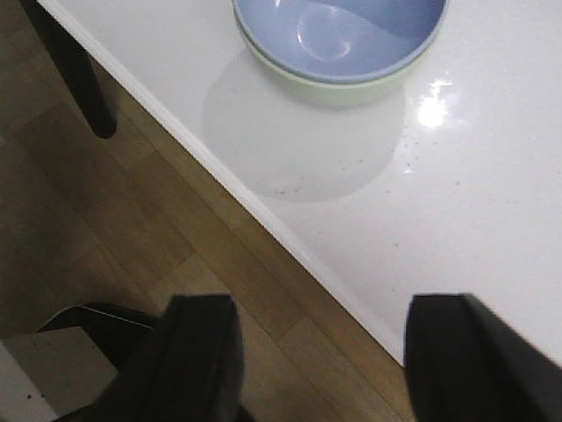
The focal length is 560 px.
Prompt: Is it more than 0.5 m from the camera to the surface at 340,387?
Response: Yep

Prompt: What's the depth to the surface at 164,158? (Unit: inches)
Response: Approximately 49.2 in

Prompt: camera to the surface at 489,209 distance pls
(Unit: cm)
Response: Approximately 35.8 cm

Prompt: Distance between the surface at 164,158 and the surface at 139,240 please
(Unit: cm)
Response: Approximately 19.0 cm

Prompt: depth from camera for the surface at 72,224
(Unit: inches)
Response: Approximately 47.6 in

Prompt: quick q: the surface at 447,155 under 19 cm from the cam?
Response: Nope

